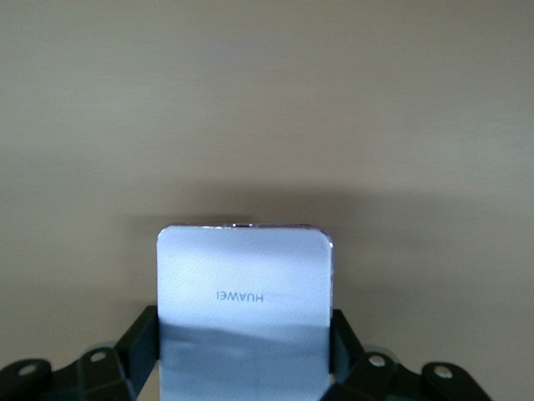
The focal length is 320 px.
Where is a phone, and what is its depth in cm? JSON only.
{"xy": [245, 288], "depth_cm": 13.3}
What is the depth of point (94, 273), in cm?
17.6
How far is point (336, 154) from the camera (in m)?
0.180
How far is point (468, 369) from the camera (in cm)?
20.2
